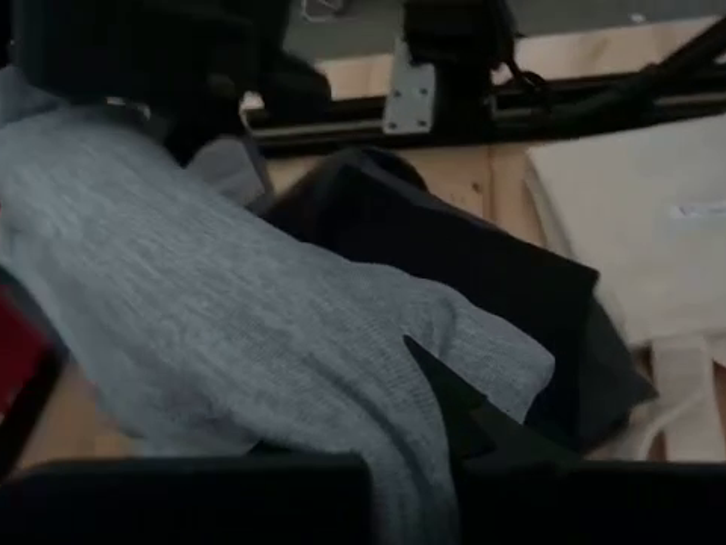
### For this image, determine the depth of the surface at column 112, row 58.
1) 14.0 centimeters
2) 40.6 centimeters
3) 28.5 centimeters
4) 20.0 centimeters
1

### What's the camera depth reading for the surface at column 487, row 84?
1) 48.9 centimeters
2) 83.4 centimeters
1

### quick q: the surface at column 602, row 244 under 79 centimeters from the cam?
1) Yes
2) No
1

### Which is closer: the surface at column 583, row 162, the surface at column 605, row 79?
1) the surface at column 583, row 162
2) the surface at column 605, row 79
1

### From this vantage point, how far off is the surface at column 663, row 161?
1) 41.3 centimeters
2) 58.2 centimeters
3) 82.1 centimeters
1

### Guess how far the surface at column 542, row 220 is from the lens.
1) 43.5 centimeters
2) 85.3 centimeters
1

